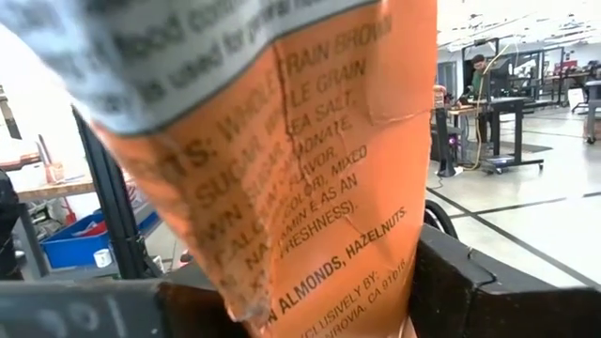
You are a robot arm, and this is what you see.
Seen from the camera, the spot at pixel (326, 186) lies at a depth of 6.2 cm.
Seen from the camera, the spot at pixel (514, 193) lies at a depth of 367.3 cm.
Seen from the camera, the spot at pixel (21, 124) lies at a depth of 291.7 cm.
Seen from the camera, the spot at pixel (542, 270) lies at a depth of 218.8 cm.
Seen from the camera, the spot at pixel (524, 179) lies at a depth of 407.1 cm.
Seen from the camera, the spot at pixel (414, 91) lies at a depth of 6.1 cm.
